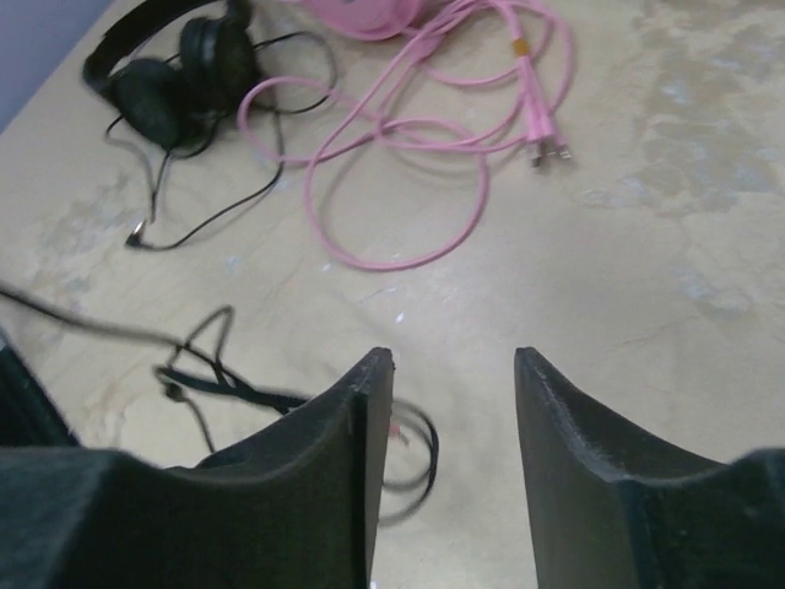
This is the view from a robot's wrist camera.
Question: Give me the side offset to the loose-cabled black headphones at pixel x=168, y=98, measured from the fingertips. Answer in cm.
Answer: Left 22.3 cm.

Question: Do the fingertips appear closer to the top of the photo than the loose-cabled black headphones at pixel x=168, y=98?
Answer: No.

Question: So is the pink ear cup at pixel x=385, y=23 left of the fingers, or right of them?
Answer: Left.

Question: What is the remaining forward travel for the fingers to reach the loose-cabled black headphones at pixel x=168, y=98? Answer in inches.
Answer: 11.7 in.

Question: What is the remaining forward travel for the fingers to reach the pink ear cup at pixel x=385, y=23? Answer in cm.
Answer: 32.6 cm.

